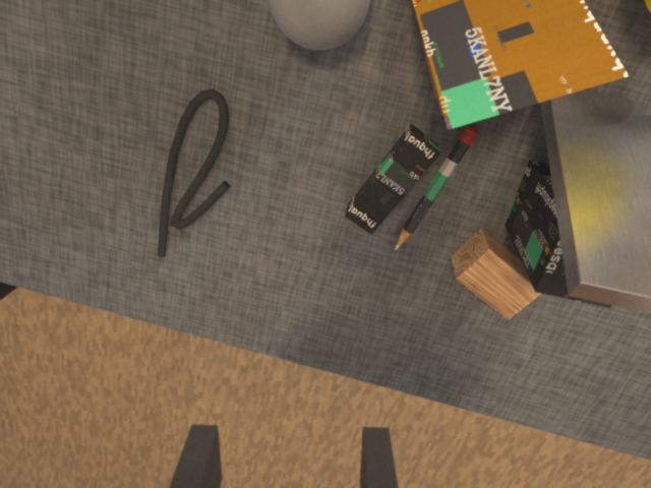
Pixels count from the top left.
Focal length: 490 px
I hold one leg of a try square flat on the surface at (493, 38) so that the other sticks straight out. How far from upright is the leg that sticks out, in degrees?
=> around 57 deg
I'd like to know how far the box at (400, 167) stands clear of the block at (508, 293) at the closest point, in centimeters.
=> around 6.2 cm
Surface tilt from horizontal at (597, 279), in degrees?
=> around 66 deg
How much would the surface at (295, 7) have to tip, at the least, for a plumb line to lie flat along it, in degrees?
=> around 68 deg
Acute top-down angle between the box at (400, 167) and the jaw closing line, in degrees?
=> around 56 deg
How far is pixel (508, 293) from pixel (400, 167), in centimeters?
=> around 11.3 cm
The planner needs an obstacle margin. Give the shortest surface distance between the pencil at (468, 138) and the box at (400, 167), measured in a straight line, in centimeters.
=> around 0.9 cm
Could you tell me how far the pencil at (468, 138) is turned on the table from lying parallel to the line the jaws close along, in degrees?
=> around 65 deg
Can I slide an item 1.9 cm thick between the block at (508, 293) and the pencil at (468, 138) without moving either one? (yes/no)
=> yes
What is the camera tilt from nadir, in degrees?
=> around 28 deg
